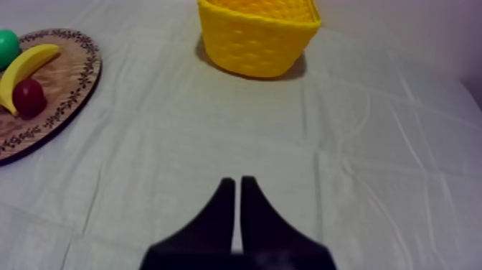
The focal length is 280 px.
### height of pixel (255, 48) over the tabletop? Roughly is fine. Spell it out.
six centimetres

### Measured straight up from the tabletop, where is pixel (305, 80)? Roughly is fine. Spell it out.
zero centimetres

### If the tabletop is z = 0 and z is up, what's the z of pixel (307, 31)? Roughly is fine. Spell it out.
ten centimetres

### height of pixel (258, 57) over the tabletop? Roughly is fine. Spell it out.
four centimetres

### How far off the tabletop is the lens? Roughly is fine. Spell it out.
twenty-six centimetres

